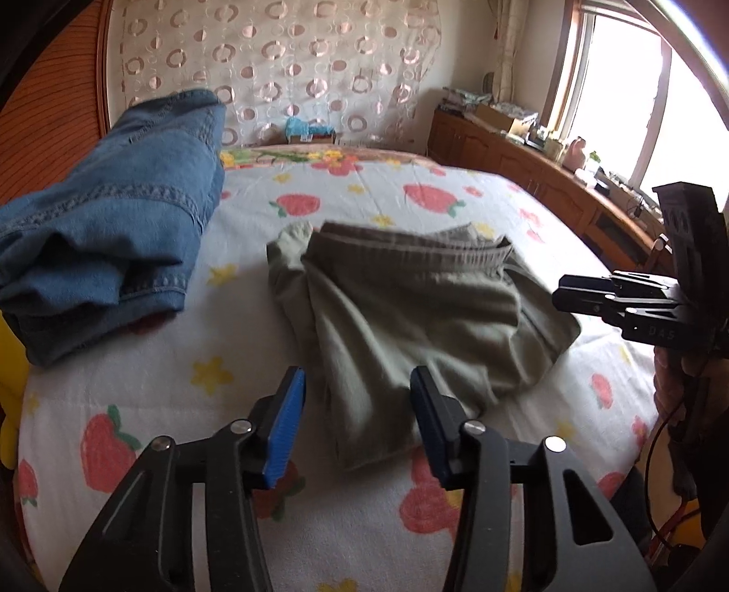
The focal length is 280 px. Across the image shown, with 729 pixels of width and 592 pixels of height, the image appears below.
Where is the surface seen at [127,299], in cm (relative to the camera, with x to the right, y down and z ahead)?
(-13.2, -0.3, 12.2)

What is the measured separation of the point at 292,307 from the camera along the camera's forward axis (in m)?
0.148

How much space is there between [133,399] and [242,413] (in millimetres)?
66

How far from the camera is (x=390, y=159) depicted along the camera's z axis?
3.990 ft

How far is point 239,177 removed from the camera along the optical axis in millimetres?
282

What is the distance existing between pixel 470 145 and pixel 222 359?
1.916 m

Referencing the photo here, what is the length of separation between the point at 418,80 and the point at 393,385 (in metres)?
2.130

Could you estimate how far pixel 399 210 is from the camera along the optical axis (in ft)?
0.890

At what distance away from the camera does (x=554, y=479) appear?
0.160 feet

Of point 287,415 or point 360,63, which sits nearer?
point 287,415

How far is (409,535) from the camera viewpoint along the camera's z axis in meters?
0.090

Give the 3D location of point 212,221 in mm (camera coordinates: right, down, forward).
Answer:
(-130, -75, 221)

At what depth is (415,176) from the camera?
0.343 meters

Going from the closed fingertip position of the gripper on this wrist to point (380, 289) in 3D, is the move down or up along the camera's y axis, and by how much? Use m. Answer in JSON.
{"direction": "up", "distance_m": 0.042}

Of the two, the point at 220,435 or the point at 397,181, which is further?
the point at 397,181

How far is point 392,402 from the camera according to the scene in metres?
0.109

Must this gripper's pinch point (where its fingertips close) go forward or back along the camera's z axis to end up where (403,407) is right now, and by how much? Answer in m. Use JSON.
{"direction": "back", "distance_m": 0.022}

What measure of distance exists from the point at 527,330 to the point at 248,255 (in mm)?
202

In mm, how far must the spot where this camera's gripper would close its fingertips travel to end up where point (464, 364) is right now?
55

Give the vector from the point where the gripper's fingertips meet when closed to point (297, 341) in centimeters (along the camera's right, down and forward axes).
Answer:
(-3.2, -1.5, 1.9)

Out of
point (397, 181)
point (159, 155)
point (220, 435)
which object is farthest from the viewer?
point (397, 181)

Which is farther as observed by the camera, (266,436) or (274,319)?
(274,319)

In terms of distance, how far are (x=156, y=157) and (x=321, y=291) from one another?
13.8 centimetres

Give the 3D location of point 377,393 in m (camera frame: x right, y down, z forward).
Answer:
(0.008, 0.036, 0.109)

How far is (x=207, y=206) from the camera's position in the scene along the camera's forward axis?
20.0 cm

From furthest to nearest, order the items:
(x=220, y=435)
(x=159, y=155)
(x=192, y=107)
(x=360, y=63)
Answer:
1. (x=360, y=63)
2. (x=192, y=107)
3. (x=159, y=155)
4. (x=220, y=435)

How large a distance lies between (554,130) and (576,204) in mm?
741
